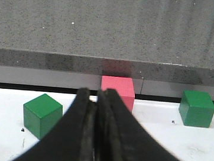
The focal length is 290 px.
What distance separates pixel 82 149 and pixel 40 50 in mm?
503

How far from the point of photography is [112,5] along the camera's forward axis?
814 millimetres

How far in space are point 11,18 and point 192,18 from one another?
18.87 inches

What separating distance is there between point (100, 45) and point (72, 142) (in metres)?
0.531

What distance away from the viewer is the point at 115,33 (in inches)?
25.90

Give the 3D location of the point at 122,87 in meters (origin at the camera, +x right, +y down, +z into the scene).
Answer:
(0.028, 0.013, 0.546)

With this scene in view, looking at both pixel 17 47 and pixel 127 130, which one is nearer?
pixel 127 130

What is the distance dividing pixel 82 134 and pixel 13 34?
55.9cm

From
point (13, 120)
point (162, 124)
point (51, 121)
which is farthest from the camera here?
point (162, 124)

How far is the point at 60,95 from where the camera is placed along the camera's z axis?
0.601 meters

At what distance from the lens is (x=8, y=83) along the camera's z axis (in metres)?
0.607

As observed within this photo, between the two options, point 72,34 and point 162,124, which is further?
point 72,34

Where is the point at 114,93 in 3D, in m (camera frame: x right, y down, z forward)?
(0.003, 0.005, 0.117)

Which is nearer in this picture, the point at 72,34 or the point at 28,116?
the point at 28,116

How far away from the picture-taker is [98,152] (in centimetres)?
10.8

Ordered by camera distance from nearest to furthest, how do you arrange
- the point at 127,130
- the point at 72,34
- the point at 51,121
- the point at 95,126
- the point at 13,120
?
the point at 127,130, the point at 95,126, the point at 51,121, the point at 13,120, the point at 72,34

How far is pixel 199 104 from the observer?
0.550 meters

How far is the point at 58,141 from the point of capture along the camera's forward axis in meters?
0.079

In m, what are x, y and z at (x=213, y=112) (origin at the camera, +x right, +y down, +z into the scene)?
(0.195, 0.056, 0.551)

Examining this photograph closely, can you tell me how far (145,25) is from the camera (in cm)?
71.2

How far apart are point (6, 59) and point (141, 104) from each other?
284mm

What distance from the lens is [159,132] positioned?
548 mm

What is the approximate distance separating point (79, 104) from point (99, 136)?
15 mm
